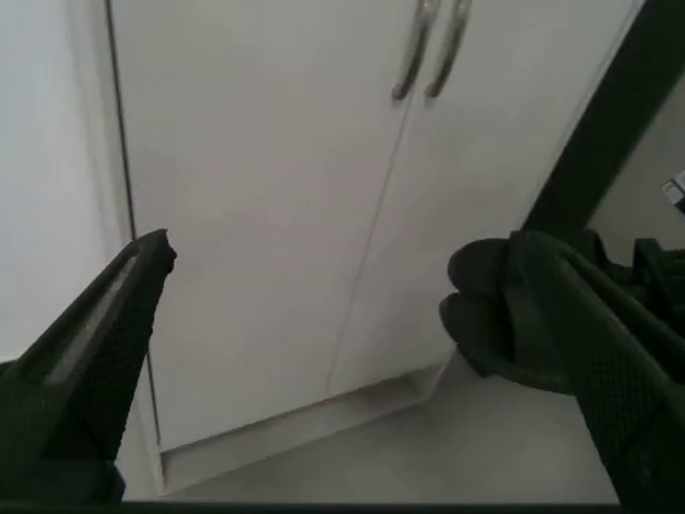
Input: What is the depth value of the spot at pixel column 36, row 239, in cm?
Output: 48.5 cm.
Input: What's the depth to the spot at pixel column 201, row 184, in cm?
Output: 30.1 cm.
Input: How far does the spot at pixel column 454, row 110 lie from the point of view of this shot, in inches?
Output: 15.6 in.
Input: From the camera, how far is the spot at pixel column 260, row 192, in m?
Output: 0.332 m.
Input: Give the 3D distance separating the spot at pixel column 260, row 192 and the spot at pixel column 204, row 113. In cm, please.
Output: 7.3 cm.
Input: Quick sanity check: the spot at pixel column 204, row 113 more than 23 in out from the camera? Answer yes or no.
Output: No.
